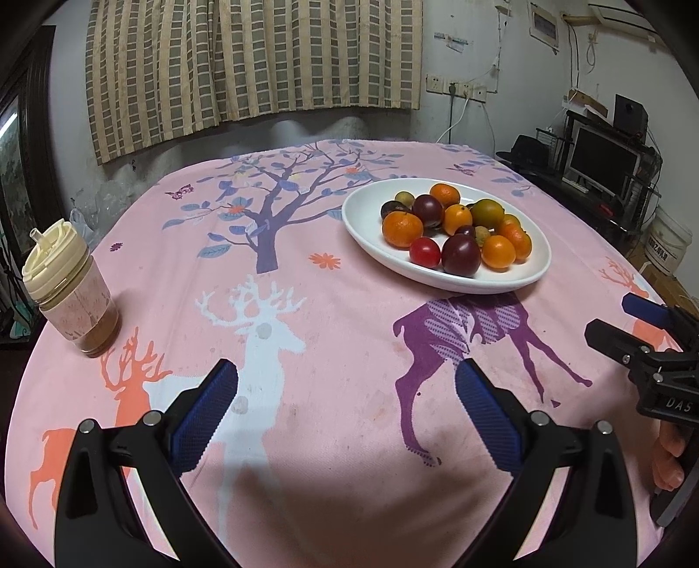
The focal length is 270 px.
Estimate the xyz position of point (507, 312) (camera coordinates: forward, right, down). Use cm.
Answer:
(21.6, 15.0, 2.3)

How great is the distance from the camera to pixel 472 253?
0.223 metres

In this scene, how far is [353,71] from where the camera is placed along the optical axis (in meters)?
0.796

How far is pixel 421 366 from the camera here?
185 mm

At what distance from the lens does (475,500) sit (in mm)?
106

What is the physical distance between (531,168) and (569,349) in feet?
3.766

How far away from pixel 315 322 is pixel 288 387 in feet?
0.200

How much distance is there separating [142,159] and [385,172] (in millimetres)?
1101

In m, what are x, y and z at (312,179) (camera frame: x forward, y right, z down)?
(0.455, -0.060, -0.195)

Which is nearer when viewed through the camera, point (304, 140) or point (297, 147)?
point (297, 147)

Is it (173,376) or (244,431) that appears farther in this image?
(173,376)

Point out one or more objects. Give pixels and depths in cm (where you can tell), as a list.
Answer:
- red cherry tomato (423, 253): 24.1 cm
- checked curtain (253, 66): 65.7 cm
- monitor (604, 159)
- straw spout (37, 235)
- white oval plate (366, 219): 32.1 cm

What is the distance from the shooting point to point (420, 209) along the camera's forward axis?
0.288 meters

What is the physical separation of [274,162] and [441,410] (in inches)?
22.47

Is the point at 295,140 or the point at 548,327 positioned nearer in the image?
the point at 548,327

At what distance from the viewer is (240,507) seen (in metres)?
0.107

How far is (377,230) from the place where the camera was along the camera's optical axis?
312 millimetres

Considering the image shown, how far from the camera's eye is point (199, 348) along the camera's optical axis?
0.192 metres
